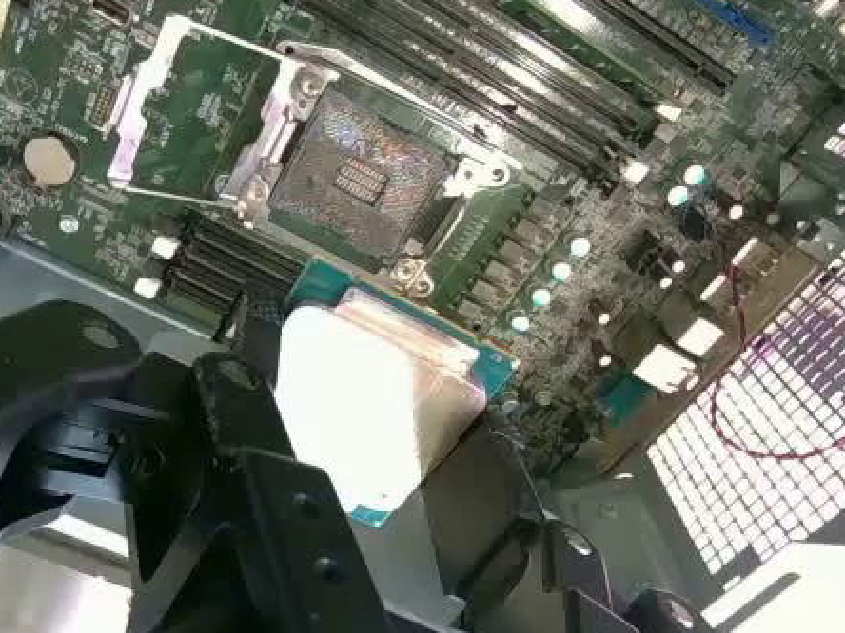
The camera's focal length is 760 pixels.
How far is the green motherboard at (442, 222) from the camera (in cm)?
31.3
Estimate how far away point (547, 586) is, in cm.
10.6
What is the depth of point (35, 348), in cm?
9.3
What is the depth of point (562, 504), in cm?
32.9
